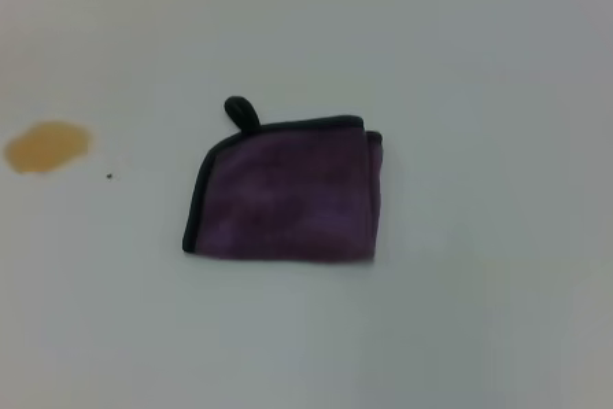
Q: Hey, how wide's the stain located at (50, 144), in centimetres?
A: 5.9 centimetres.
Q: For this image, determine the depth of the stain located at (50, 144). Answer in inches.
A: 24.3 inches.
